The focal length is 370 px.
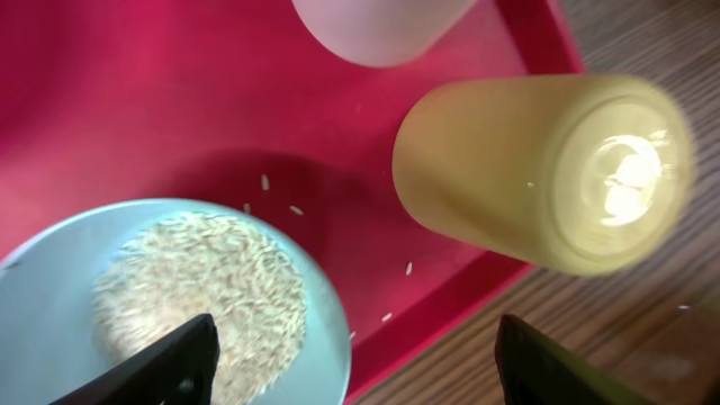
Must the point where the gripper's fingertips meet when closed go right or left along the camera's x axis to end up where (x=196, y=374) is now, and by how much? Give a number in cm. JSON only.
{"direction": "left", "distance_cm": 3.7}

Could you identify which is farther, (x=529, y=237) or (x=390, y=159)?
(x=390, y=159)

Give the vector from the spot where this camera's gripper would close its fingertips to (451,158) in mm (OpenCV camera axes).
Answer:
(31, -49, 27)

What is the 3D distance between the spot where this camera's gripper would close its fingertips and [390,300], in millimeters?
88

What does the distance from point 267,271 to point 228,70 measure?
0.272 feet

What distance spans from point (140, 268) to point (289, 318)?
6.2cm

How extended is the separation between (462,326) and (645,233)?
116 millimetres

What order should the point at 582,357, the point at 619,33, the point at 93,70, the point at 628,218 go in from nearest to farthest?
1. the point at 628,218
2. the point at 93,70
3. the point at 619,33
4. the point at 582,357

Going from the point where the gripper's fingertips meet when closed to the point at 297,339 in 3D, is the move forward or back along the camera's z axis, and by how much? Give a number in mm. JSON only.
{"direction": "forward", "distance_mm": 63}

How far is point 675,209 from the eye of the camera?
10.3 centimetres

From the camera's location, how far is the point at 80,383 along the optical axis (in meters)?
0.137

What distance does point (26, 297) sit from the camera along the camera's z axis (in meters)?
0.117

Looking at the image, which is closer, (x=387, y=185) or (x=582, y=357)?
(x=387, y=185)

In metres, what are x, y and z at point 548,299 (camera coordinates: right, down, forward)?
(0.107, 0.054, 0.206)

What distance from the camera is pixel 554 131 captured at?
0.089 m

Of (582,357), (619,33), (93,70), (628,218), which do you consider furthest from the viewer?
(582,357)

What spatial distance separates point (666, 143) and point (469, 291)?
0.105 m

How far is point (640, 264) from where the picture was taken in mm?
216

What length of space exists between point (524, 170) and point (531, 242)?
0.020 m

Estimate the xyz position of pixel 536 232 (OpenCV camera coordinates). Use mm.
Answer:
(46, 7, 95)

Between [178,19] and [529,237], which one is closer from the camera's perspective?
[529,237]

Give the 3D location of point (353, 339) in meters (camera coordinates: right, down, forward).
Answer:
(-0.004, 0.067, 0.181)

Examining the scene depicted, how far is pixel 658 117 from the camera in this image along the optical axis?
0.095 metres

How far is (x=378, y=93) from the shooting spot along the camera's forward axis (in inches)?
6.34

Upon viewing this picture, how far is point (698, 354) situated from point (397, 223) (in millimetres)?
234

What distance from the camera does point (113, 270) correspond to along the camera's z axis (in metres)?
0.139

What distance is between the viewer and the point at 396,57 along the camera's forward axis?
15.8cm
